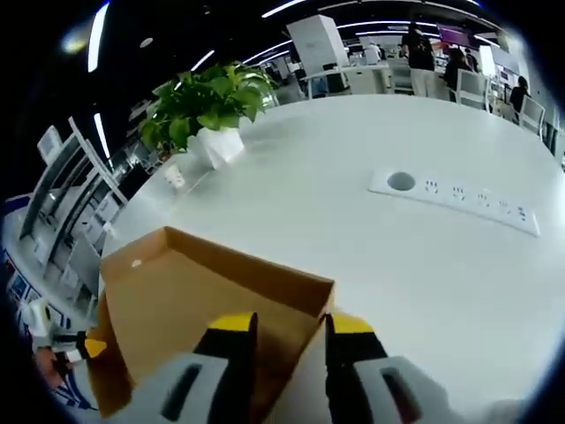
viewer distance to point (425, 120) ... 0.310 m
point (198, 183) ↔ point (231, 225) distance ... 0.288 m
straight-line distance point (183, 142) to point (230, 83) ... 0.173 m
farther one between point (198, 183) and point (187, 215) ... Point (198, 183)
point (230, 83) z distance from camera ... 0.311 m
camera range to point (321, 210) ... 0.235 m
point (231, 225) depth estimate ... 0.282 m
